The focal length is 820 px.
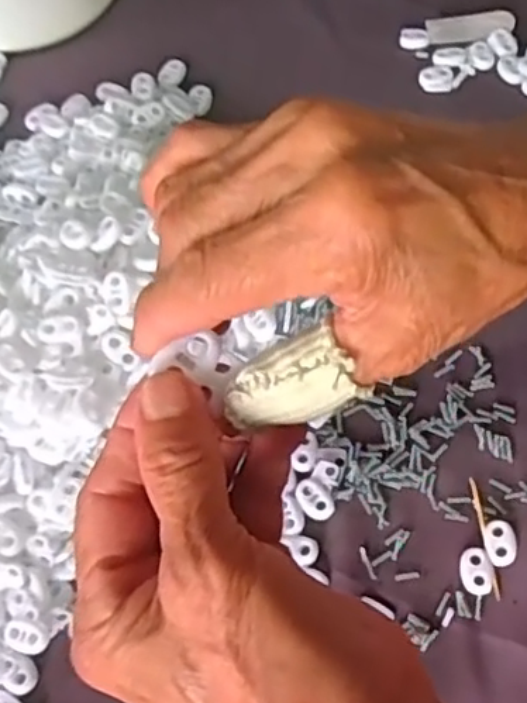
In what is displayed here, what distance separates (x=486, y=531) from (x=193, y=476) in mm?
234

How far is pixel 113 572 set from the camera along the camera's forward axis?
213mm

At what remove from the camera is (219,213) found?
0.674ft

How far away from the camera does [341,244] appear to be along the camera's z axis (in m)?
0.18

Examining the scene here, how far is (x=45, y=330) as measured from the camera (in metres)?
0.41

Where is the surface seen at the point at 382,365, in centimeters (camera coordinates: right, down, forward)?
(3.1, 0.4, 20.9)

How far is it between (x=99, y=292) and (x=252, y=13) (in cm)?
26.7

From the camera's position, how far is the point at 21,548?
398 mm

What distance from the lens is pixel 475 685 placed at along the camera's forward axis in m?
0.36

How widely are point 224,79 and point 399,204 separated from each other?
0.41 m

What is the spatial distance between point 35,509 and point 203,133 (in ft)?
0.78

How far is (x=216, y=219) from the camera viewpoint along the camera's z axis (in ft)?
0.68

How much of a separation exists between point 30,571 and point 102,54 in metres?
0.35

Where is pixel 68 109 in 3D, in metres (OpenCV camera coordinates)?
(-0.119, -0.151, 0.546)

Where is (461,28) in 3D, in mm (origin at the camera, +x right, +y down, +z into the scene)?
(133, -212, 545)

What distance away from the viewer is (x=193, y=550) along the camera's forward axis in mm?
193

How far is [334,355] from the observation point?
0.20 m
